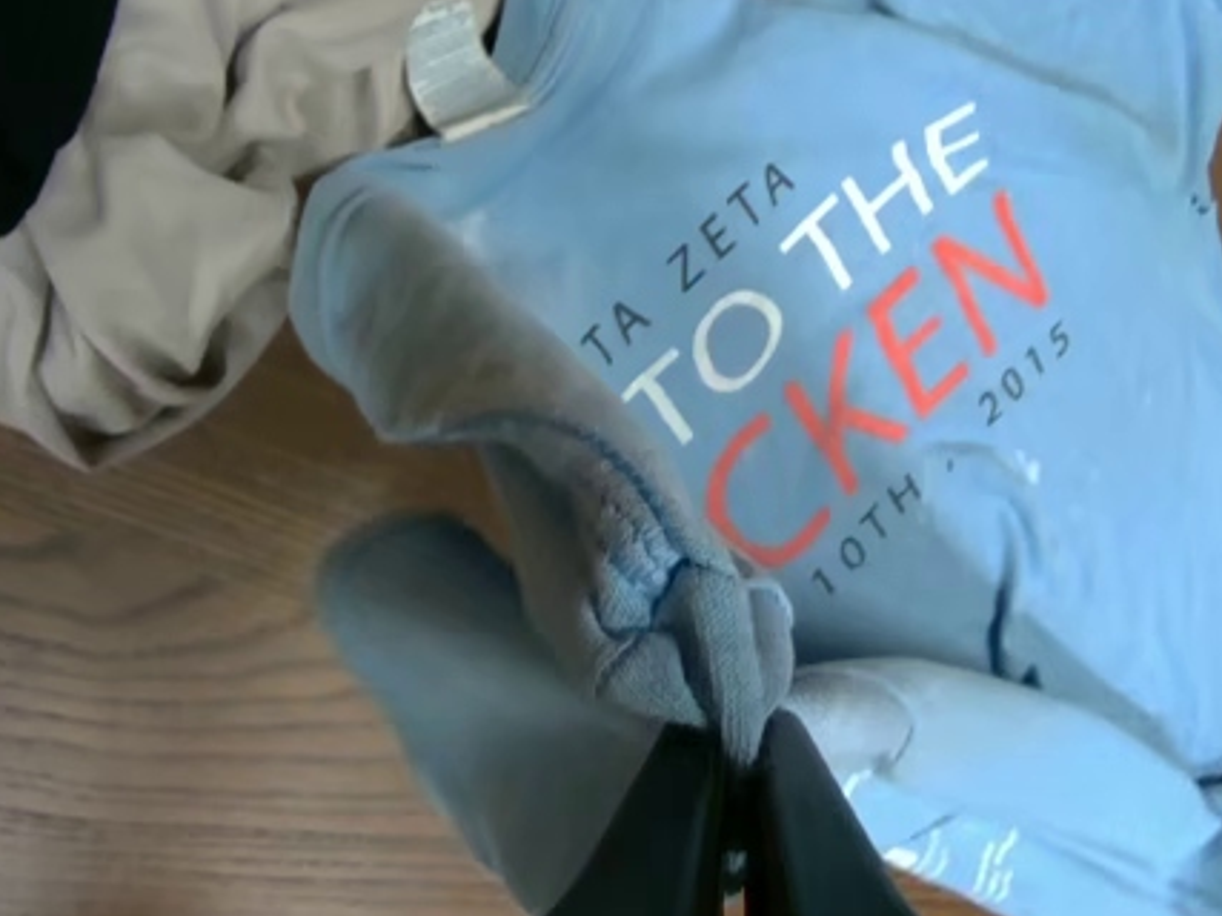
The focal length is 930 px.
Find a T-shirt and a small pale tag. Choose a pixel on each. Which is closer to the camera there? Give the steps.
T-shirt: pixel (837, 201), depth ≈ 32.9 cm
Small pale tag: pixel (467, 98), depth ≈ 26.7 cm
Comparison: 26.7 < 32.9
Answer: small pale tag
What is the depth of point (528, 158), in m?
0.283
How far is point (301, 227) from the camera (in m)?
0.235
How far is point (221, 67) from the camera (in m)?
0.208
